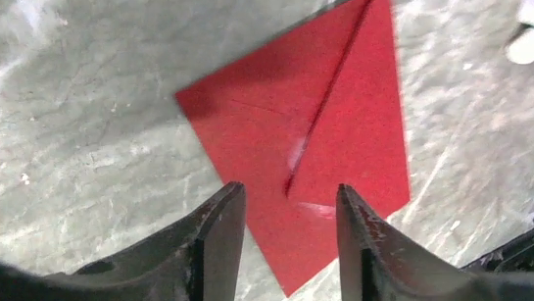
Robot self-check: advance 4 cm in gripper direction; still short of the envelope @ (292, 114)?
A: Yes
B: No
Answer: A: Yes
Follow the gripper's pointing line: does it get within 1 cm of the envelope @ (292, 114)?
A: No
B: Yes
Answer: A: No
